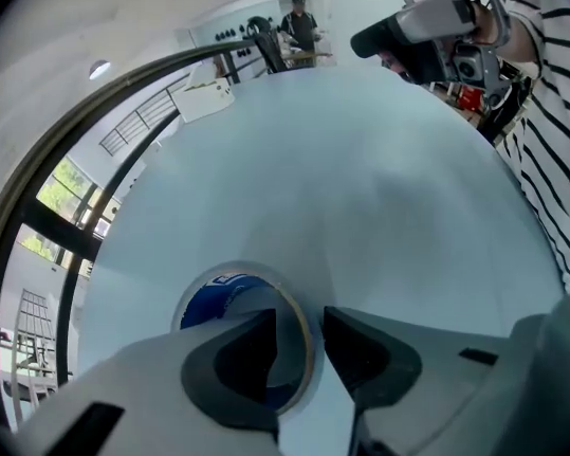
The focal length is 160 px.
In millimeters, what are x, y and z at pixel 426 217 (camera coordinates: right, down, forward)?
(152, -12, 135)

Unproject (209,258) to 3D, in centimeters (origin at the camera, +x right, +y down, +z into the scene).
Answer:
(-8.4, 3.4, 17.0)

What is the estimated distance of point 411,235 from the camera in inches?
5.15

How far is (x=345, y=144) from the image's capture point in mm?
219

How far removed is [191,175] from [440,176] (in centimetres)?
39.9

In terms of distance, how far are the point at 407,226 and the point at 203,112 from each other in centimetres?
60.0

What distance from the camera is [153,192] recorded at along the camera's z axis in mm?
286

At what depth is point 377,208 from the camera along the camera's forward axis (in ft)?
0.51

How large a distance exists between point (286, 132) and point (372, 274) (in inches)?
10.67

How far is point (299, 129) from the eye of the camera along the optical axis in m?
0.27

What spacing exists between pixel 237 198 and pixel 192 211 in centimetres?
7.3

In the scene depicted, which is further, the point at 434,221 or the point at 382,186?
the point at 382,186

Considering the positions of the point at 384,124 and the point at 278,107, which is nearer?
the point at 384,124

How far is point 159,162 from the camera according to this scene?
1.183 feet

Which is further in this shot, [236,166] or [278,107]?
[278,107]

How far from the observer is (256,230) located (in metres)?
0.17

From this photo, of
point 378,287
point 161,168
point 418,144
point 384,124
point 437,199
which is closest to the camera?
point 378,287

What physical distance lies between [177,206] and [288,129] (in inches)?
9.28

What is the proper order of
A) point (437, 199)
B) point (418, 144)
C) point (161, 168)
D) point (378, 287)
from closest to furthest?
point (378, 287)
point (437, 199)
point (418, 144)
point (161, 168)

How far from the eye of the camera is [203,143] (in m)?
0.33

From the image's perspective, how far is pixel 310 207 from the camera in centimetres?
17.3

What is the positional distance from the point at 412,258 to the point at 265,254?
0.465ft

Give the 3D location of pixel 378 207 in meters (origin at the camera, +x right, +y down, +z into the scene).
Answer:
(0.100, -0.022, 0.154)
